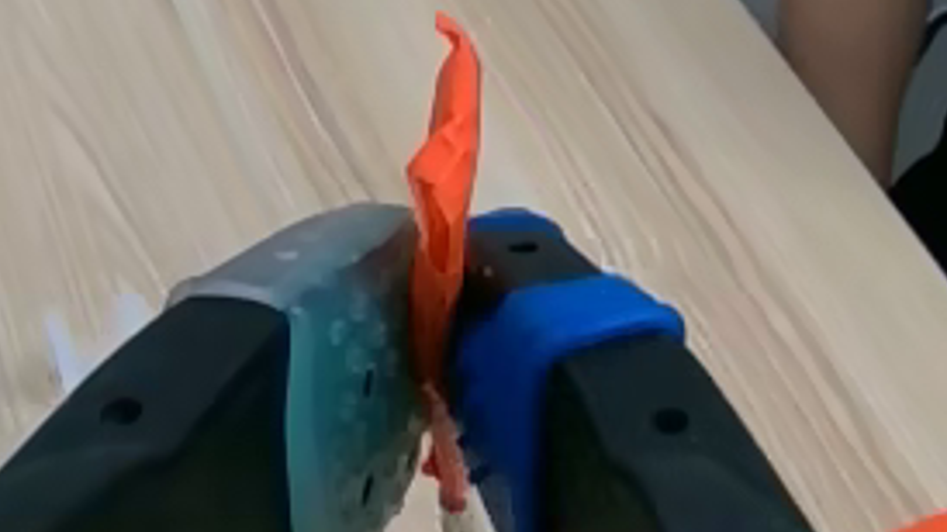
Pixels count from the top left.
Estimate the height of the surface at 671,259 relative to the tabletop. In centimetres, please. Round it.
0
